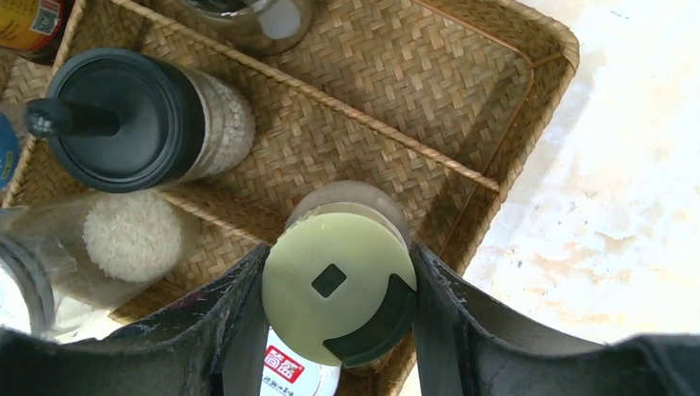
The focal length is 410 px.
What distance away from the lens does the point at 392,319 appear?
0.122 metres

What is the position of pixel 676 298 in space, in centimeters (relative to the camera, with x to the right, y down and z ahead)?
(23.1, 7.1, 28.5)

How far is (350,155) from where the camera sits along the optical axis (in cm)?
28.1

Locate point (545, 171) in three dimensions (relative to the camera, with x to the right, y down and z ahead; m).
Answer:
(0.133, -0.018, 0.277)

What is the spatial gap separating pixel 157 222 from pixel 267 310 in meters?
0.168

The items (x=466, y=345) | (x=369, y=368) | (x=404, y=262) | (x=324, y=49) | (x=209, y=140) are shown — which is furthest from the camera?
(x=369, y=368)

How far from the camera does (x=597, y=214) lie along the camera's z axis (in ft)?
0.918

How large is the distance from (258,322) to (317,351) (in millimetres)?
24

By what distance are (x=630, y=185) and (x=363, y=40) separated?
20.5cm

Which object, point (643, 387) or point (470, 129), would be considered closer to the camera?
point (643, 387)

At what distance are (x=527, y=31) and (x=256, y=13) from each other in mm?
147

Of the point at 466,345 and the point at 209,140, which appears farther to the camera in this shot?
the point at 209,140

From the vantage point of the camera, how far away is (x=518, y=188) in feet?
0.918

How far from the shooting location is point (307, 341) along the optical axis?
0.124 m

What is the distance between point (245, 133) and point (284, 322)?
16.0cm

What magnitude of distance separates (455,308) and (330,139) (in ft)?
0.675

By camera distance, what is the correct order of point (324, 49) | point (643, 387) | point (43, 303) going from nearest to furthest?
point (643, 387), point (43, 303), point (324, 49)

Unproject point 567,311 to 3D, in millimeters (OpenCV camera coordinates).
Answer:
(155, 81, 291)

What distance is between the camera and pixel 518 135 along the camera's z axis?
0.241 metres

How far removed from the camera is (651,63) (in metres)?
0.263

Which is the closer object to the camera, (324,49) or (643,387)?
(643,387)

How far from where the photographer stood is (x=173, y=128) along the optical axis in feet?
0.567

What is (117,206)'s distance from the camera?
9.98 inches
